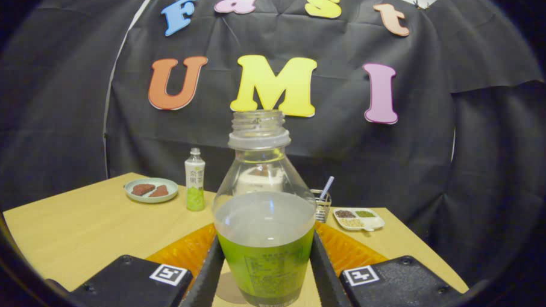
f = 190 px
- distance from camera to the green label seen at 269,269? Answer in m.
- 0.096 meters
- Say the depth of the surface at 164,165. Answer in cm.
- 79.2 centimeters
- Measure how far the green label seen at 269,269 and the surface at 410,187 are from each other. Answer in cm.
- 86.1 centimeters
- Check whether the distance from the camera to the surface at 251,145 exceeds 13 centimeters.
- No
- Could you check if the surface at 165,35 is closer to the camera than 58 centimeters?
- No
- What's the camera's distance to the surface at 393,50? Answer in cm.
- 65.7 centimeters
